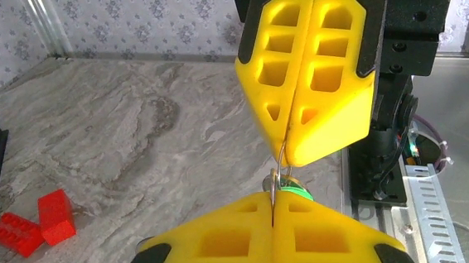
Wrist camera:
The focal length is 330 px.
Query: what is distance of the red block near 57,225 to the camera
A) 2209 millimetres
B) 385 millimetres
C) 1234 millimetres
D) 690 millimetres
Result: B)
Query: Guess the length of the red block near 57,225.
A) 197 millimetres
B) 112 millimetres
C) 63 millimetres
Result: C)
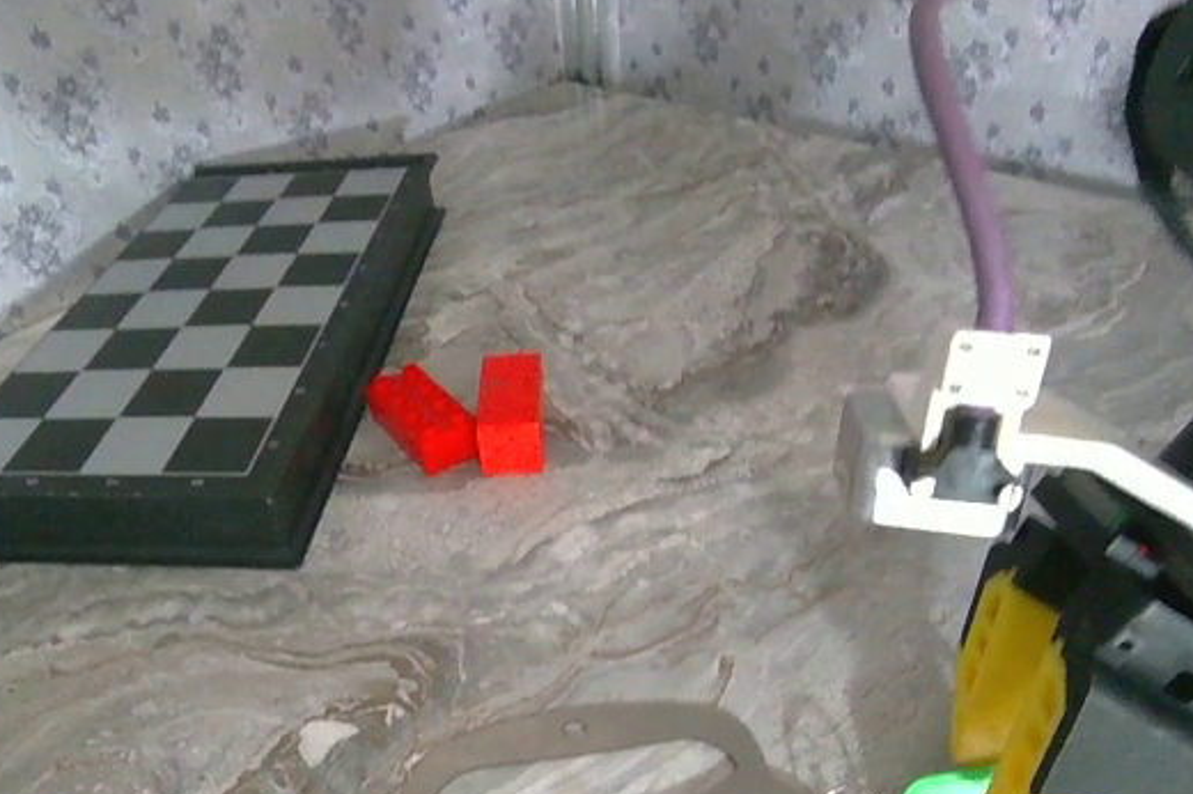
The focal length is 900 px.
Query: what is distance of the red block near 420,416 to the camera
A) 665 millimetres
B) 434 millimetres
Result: B)
